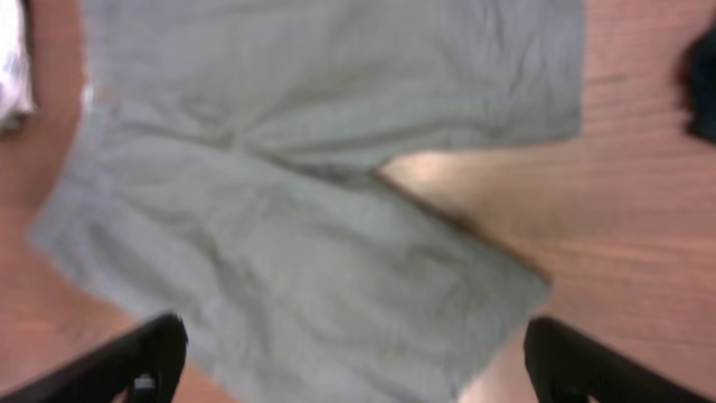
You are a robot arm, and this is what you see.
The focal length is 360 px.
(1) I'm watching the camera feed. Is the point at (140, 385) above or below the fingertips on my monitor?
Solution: In the frame, the point at (140, 385) is below the fingertips.
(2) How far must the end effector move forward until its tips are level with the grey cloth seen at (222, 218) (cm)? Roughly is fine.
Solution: The fingertips would draw even with the grey cloth seen at (222, 218) after a forward move of 27 centimetres.
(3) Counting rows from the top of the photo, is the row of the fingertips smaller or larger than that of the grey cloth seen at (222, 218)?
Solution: The row number is larger for the fingertips.
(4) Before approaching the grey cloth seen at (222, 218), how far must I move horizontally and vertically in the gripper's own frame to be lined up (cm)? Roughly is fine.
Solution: Aligning the claw with the grey cloth seen at (222, 218) in the tool frame takes 14 centimetres to the left and 11 centimetres down.
